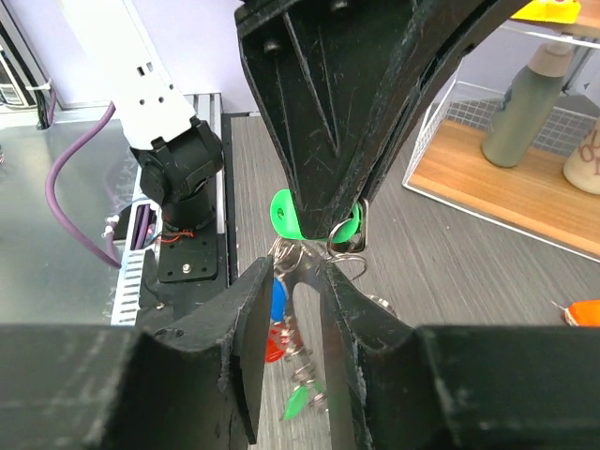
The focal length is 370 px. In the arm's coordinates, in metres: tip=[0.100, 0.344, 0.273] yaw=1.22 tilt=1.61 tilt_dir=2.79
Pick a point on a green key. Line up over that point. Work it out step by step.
Green key: at (284, 219)
Spot straight below the gripper: (293, 428)
Gap right in the picture ≈ -0.005 m
Gap up in the picture ≈ 0.025 m
Picture right, in the arm's axes = (cos(yaw), sin(yaw)) = (cos(1.22), sin(1.22)) = (0.344, 0.939)
Picture up, in the arm's axes = (-sin(yaw), cos(yaw)) = (-0.939, 0.344)
Move = gap right × picture right + gap up × picture up = -0.005 × (0.344, 0.939) + 0.025 × (-0.939, 0.344) = (-0.025, 0.004) m
Goal = tip + move = (0.100, 0.344) + (-0.025, 0.004) = (0.075, 0.348) m
Length of the move = √((-0.025)² + 0.004²) = 0.025 m
Lined up before moving (within 0.02 m)? 0.025 ≥ 0.02, so no
